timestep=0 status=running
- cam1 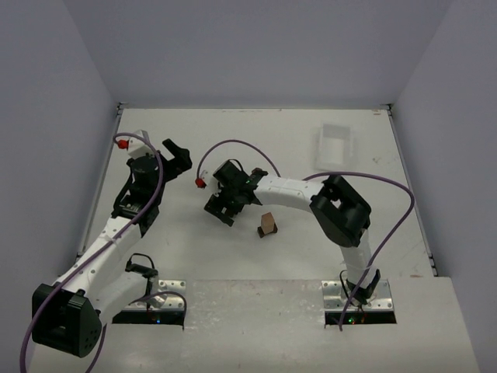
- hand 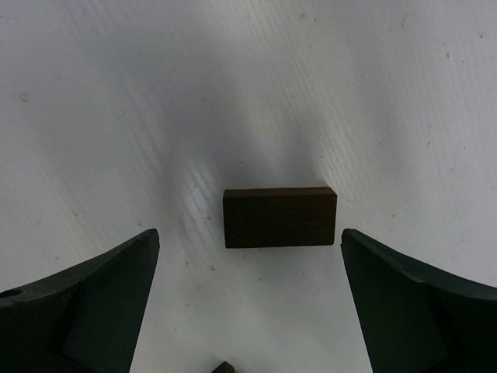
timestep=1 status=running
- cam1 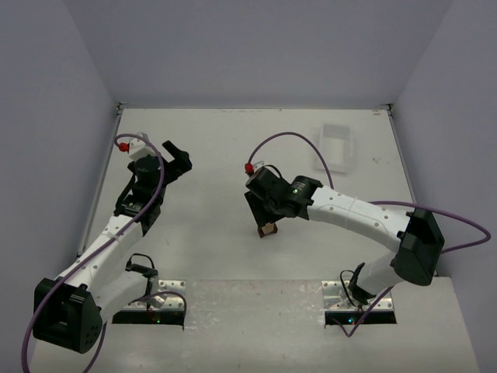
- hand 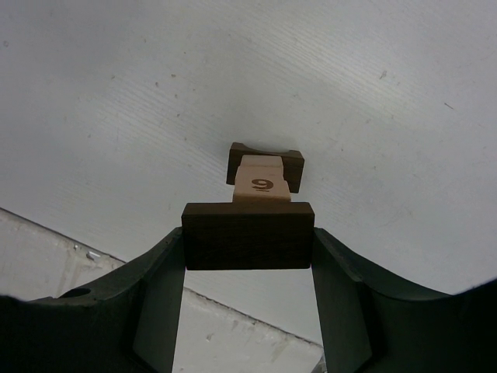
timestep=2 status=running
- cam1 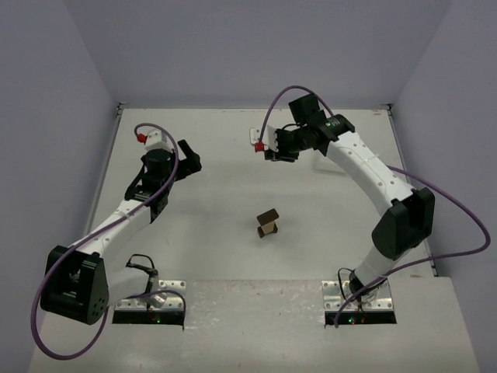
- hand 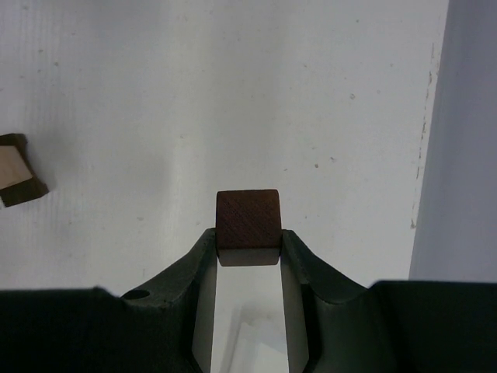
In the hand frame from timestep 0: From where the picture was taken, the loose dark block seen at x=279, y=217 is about 0.16 meters away.
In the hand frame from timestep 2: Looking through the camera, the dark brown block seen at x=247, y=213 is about 0.14 meters away.
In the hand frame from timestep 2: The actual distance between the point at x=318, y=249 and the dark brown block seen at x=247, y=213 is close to 0.31 meters.
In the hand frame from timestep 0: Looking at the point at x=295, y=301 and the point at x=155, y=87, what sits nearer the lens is the point at x=155, y=87.
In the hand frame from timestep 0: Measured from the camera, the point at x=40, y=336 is 0.06 meters away.
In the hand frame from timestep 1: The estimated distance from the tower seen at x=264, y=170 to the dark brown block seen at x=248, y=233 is 0.07 meters.
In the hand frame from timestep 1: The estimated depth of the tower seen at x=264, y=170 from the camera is 0.20 meters.
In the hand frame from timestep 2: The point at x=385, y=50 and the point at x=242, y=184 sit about 0.28 meters from each other.
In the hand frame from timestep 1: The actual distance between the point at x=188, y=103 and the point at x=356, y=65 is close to 0.14 meters.
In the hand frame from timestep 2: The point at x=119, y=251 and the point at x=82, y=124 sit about 0.14 meters from each other.
